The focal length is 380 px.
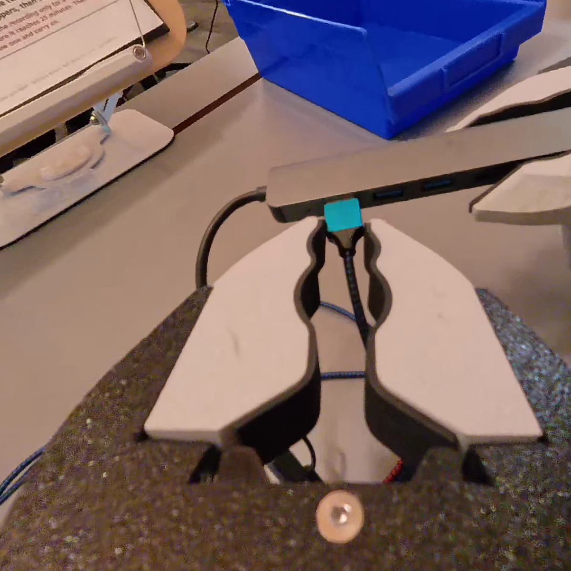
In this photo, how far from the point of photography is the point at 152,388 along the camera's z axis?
7.6 cm

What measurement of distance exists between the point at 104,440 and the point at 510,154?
5.65 inches

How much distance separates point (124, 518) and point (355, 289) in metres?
0.096

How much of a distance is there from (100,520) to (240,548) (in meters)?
0.021

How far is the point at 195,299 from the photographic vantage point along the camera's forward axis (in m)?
0.095

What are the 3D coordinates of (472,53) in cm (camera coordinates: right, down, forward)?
(16.6, -20.7, 30.1)

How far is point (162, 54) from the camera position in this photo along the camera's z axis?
1.285 ft

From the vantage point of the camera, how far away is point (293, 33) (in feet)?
1.157

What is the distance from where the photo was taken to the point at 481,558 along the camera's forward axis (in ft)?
0.148

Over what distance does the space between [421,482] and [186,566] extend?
3.2 centimetres

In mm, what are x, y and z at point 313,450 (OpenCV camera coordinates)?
(17, 83, 204)

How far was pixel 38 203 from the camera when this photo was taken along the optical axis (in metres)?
0.454

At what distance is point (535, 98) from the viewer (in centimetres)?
13.4

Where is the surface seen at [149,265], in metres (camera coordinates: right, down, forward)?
(-0.108, -0.020, 0.338)

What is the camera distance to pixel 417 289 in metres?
0.089

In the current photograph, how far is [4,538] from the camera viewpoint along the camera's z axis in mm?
60

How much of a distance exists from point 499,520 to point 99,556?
49 millimetres
